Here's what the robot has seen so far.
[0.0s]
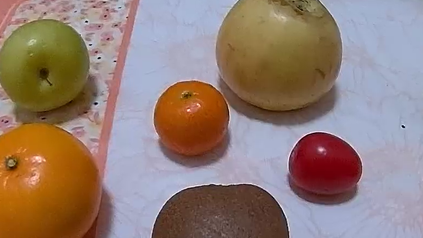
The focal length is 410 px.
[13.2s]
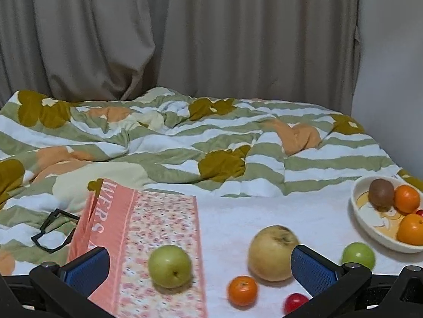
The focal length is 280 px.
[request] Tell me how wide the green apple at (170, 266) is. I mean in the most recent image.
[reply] The green apple at (170, 266) is roughly 5.3 cm across.
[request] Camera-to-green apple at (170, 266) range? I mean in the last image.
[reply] The estimated depth of the green apple at (170, 266) from the camera is 31.9 cm.
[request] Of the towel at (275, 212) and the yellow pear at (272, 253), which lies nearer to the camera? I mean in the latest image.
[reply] Of the two, the towel at (275, 212) and the yellow pear at (272, 253), the one nearest the camera is the yellow pear.
